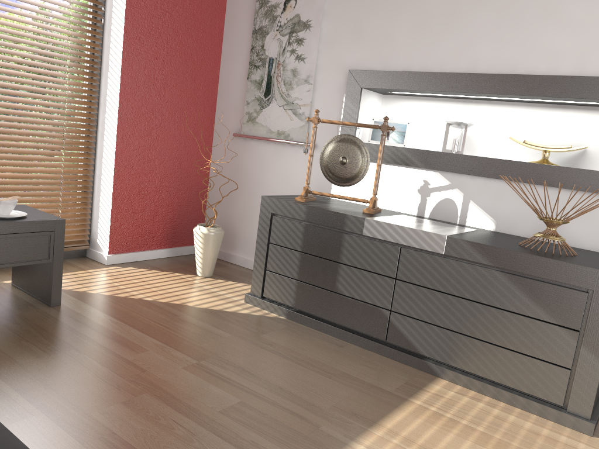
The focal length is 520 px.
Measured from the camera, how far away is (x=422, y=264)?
2.27 metres

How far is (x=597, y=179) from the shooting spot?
2325mm

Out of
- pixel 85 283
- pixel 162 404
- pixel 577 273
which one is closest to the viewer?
pixel 162 404

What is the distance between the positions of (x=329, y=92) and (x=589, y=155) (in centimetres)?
147

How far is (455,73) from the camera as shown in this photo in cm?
268

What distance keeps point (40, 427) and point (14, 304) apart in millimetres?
1095

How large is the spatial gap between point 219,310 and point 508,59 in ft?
6.31

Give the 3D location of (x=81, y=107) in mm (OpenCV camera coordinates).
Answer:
(-1323, -712, 3150)

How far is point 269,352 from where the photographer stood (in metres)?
2.27

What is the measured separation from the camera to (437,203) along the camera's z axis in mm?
2796

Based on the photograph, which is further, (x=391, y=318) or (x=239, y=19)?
(x=239, y=19)

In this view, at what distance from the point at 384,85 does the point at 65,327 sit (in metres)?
2.05

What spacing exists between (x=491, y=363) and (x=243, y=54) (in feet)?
8.39

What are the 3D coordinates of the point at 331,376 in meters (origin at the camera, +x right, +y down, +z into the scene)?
(0.13, 0.62, 2.11)

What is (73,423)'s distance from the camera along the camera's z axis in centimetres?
157

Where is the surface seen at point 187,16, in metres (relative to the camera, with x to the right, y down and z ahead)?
(-0.74, -1.37, 3.41)

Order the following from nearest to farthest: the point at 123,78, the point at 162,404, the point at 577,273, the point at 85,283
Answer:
1. the point at 162,404
2. the point at 577,273
3. the point at 85,283
4. the point at 123,78

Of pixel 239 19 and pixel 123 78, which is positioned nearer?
pixel 123 78

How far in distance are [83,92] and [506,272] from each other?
2.57 meters

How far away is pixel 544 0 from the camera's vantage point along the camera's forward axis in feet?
7.99

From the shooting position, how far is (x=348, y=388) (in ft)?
6.64

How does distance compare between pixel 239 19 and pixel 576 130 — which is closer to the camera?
pixel 576 130

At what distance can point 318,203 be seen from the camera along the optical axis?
9.08ft
